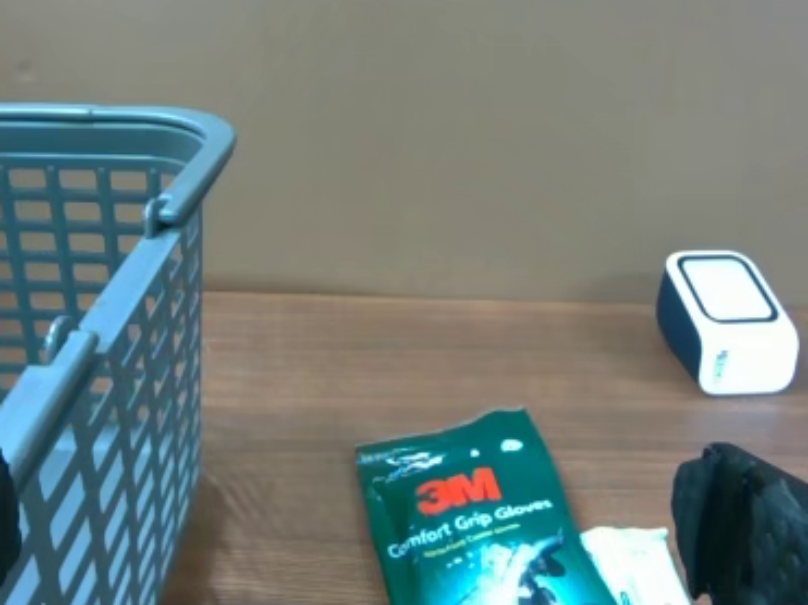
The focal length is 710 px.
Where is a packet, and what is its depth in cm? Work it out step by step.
Position in the image: (482, 556)
Edges: (380, 561), (568, 512)
Apparent size = √((568 − 380)² + (561 − 512)²) = 194 px
True size ≈ 12.6 cm
Depth = focal length × true size ÷ apparent size = 710 × 12.6 ÷ 194 = 46.1 cm
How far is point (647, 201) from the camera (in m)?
0.721
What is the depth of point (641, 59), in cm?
66.2
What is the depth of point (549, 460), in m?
0.509
